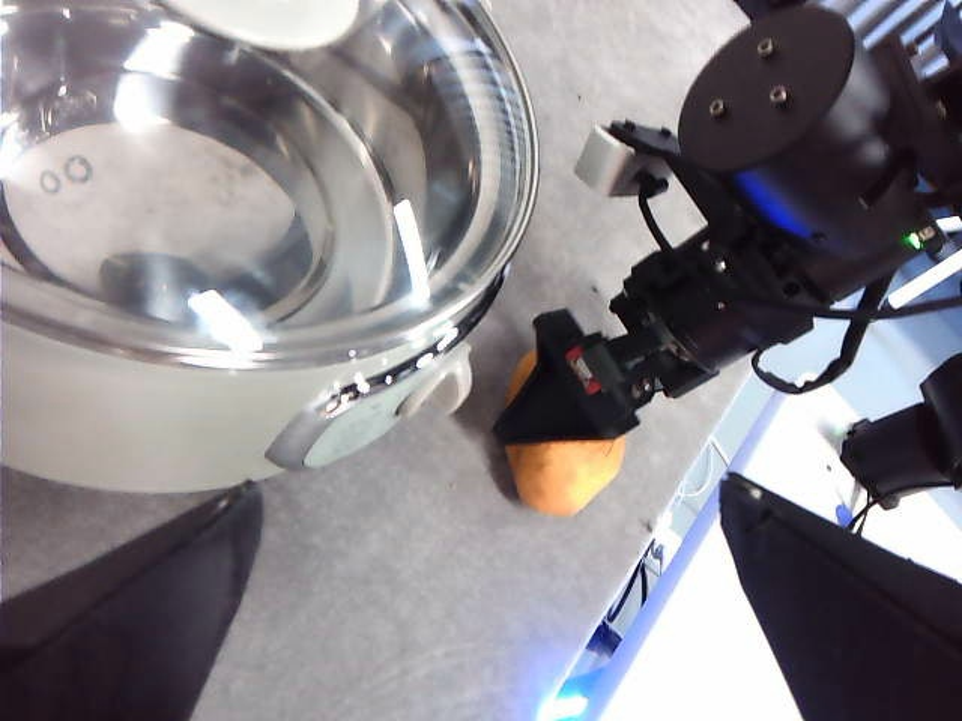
Does the extended centerline of the gripper come within 50mm of the lid at x=272, y=165? True or false?
Answer: false
does the gripper need to shift right to line up with the potato at x=558, y=458
True or false?
Answer: true
How far ahead, along the approach direction, is the lid at x=272, y=165 from the gripper fingers (mm)? Roughly is fine. Number only.
Answer: 241
